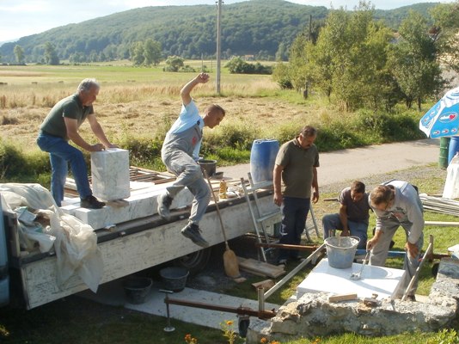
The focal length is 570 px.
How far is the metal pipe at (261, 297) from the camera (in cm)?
562.9
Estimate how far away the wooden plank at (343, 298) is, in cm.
526.6
